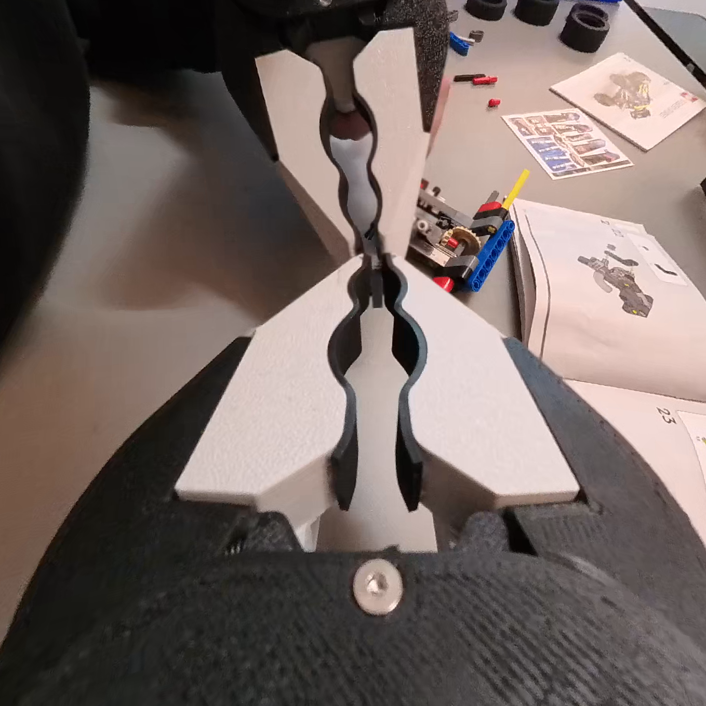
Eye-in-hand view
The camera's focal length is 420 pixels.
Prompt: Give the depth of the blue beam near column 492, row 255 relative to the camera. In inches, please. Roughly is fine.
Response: 9 in

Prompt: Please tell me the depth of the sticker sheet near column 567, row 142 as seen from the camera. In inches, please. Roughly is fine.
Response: 12 in

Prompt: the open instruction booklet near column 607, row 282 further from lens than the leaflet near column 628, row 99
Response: no

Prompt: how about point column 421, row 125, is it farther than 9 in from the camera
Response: no

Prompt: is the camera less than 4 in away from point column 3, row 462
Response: no

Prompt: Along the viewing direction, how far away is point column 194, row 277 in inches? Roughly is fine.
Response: 9 in

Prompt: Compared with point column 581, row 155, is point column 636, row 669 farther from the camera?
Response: no

